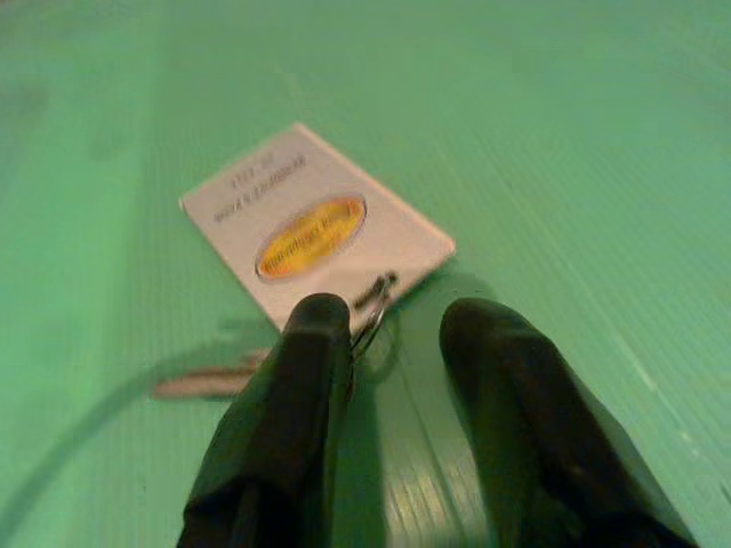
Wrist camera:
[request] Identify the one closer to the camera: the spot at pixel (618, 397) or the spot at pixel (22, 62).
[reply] The spot at pixel (618, 397)
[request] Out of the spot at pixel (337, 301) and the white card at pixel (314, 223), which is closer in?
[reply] The spot at pixel (337, 301)
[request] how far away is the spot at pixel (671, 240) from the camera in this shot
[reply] 13.9 cm
